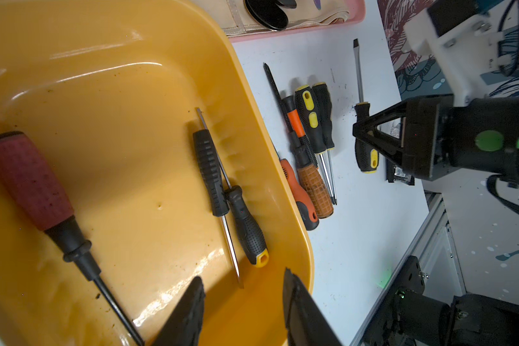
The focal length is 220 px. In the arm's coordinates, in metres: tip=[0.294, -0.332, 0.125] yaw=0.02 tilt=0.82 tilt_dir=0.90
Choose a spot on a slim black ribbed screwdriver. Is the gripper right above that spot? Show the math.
Slim black ribbed screwdriver: at (208, 169)
Spot straight below the gripper: (172, 241)
Offset right in the image ≈ 0.024 m
Offset up in the image ≈ 0.056 m
Image right, in the arm's axes = (cos(yaw), sin(yaw)) = (cos(0.02), sin(0.02)) = (1.000, 0.020)
Image up, in the arm's axes = (-sin(yaw), cos(yaw)) = (-0.020, 1.000)
Move = offset right × image right + offset up × image up = 0.024 × (1.000, 0.020) + 0.056 × (-0.020, 1.000) = (0.023, 0.056) m
Target = tip + move = (0.294, -0.332) + (0.023, 0.056) = (0.317, -0.276) m
Length of the move = √(0.023² + 0.056²) = 0.061 m
Lined up (within 0.02 m)? 0.061 ≥ 0.02, so no
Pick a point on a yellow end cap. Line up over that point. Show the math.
Yellow end cap: at (263, 260)
Spot straight below the gripper: (172, 241)
Offset right in the image ≈ 0.081 m
Offset up in the image ≈ -0.023 m
Image right, in the arm's axes = (cos(yaw), sin(yaw)) = (cos(0.02), sin(0.02)) = (1.000, 0.020)
Image up, in the arm's axes = (-sin(yaw), cos(yaw)) = (-0.020, 1.000)
Move = offset right × image right + offset up × image up = 0.081 × (1.000, 0.020) + (-0.023) × (-0.020, 1.000) = (0.081, -0.021) m
Target = tip + move = (0.294, -0.332) + (0.081, -0.021) = (0.375, -0.353) m
Length of the move = √(0.081² + (-0.021)²) = 0.084 m
Lined up before the move (within 0.02 m)? 0.084 ≥ 0.02, so no
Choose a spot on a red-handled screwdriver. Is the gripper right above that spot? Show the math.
Red-handled screwdriver: at (29, 179)
Spot straight below the gripper: (172, 241)
Offset right in the image ≈ -0.088 m
Offset up in the image ≈ 0.045 m
Image right, in the arm's axes = (cos(yaw), sin(yaw)) = (cos(0.02), sin(0.02)) = (1.000, 0.020)
Image up, in the arm's axes = (-sin(yaw), cos(yaw)) = (-0.020, 1.000)
Move = offset right × image right + offset up × image up = -0.088 × (1.000, 0.020) + 0.045 × (-0.020, 1.000) = (-0.089, 0.043) m
Target = tip + move = (0.294, -0.332) + (-0.089, 0.043) = (0.205, -0.289) m
Length of the move = √((-0.089)² + 0.043²) = 0.099 m
Lined up (within 0.02 m)? 0.099 ≥ 0.02, so no
